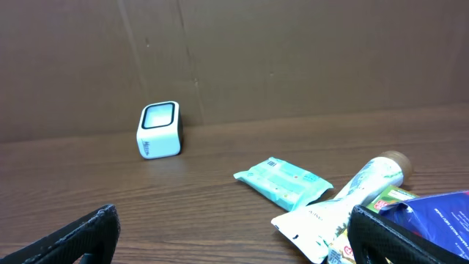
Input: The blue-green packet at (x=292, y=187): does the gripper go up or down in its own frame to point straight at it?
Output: It's down in the gripper's frame.
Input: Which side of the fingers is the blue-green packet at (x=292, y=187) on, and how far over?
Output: Estimate: 9 cm right.
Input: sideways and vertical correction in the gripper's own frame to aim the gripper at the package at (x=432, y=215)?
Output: Move 16 cm right and 7 cm down.
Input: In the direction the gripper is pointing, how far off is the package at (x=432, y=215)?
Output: Estimated 8 cm.
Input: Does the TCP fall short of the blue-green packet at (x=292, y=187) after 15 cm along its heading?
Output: yes
